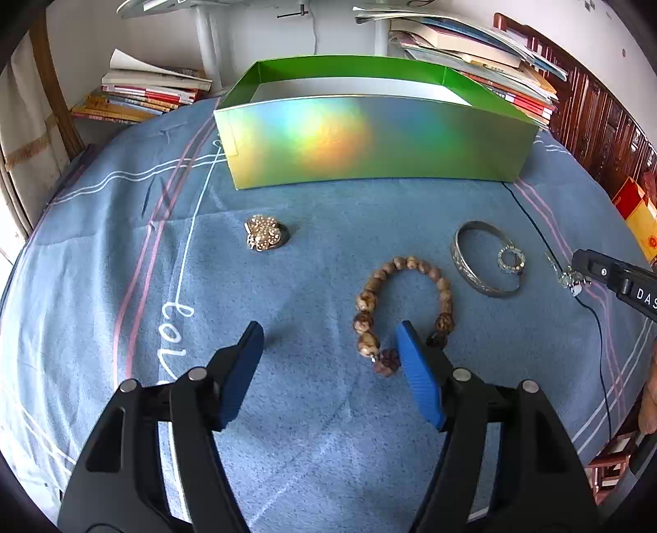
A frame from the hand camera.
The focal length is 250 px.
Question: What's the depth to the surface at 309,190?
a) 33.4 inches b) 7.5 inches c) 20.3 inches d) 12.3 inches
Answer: b) 7.5 inches

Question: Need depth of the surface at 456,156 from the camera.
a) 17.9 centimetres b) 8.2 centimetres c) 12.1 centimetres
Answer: a) 17.9 centimetres

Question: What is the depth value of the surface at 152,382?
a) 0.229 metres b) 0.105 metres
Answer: b) 0.105 metres

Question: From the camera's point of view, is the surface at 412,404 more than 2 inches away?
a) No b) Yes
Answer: b) Yes

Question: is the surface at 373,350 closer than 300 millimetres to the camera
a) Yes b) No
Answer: a) Yes

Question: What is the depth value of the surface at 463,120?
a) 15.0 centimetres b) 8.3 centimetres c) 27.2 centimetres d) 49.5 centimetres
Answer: a) 15.0 centimetres

